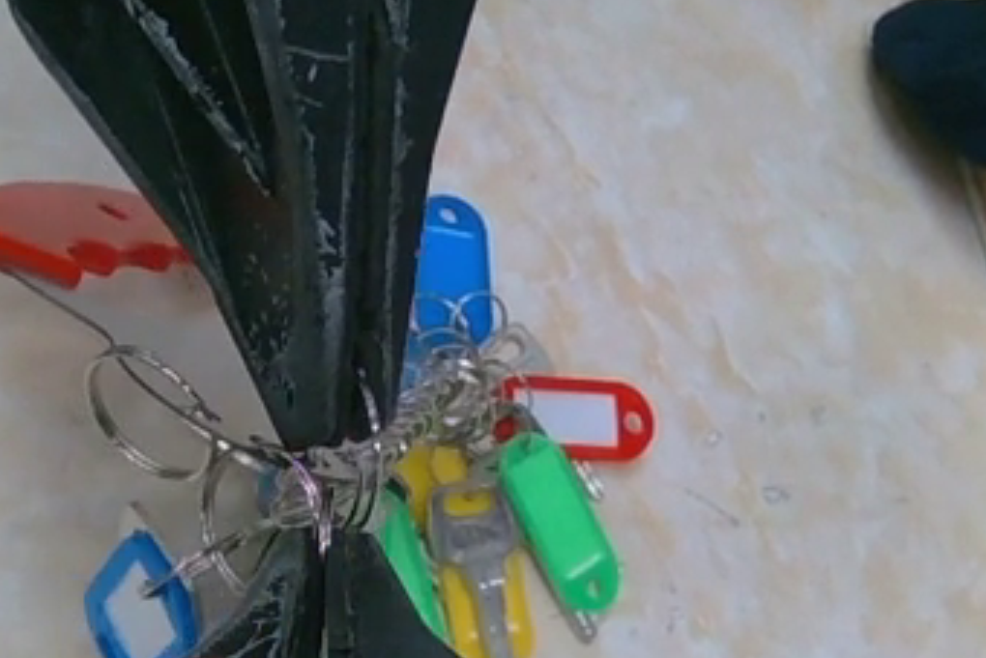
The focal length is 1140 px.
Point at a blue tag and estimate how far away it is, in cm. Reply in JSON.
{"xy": [140, 633], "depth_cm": 23.3}
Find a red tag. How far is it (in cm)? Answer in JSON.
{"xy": [56, 233], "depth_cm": 25.8}
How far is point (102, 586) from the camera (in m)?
0.236
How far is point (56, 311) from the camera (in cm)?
25.9
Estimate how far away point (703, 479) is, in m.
0.322
